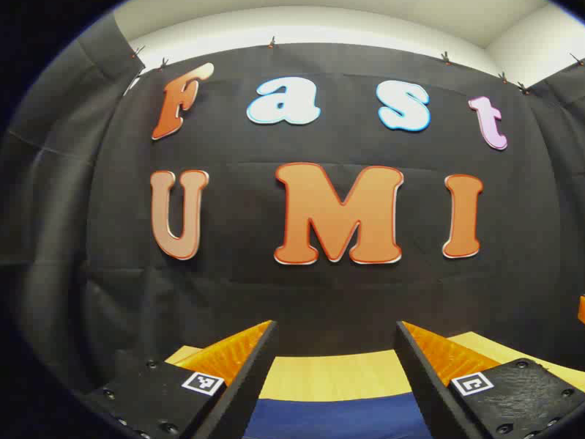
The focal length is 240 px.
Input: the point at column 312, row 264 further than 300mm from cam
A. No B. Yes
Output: B. Yes
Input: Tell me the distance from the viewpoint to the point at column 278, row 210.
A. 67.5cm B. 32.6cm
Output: A. 67.5cm
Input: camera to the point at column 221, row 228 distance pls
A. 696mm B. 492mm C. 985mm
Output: A. 696mm
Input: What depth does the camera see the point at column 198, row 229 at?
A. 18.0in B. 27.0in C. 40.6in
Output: B. 27.0in
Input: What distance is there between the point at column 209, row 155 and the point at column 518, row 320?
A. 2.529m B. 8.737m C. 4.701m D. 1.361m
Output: D. 1.361m
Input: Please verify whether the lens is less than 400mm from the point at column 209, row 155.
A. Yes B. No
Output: B. No
